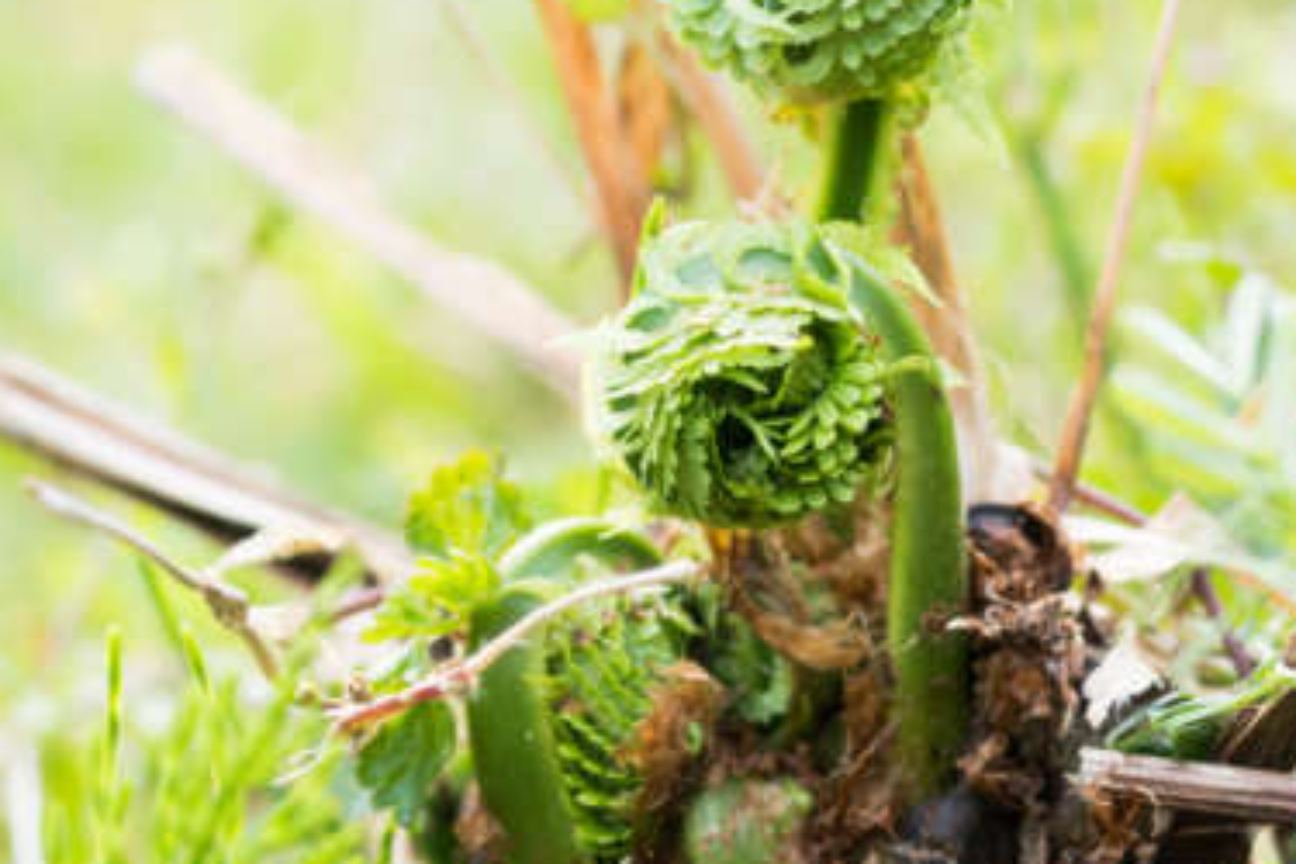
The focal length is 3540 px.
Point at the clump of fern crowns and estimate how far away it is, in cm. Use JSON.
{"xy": [741, 378], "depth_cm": 35.5}
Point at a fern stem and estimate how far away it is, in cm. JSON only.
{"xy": [917, 547], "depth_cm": 37.8}
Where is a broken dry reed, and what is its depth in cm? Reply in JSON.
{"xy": [1145, 122], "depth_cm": 41.1}
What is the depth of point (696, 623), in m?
0.392
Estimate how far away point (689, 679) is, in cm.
38.4
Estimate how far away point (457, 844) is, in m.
0.407
